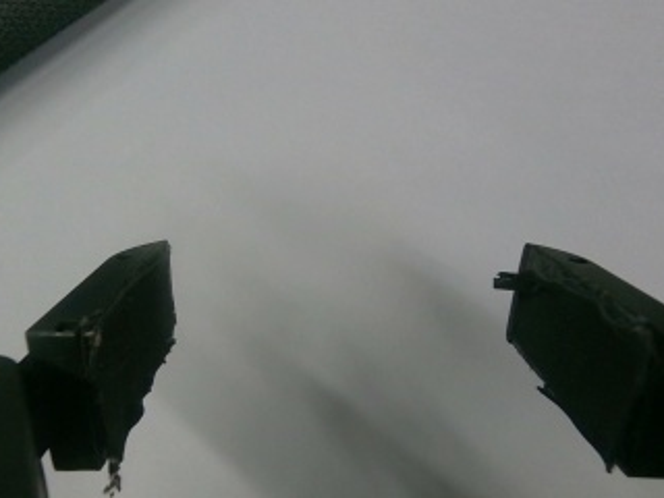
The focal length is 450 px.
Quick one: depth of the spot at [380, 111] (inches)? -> 9.2 in, roughly.
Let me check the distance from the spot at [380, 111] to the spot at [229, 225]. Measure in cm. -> Just about 9.9 cm.
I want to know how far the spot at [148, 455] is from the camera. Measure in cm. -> Roughly 14.9 cm.
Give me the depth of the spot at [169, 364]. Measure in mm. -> Depth: 165 mm.
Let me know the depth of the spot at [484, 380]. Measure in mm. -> About 165 mm.
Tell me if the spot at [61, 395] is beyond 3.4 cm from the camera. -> Yes.
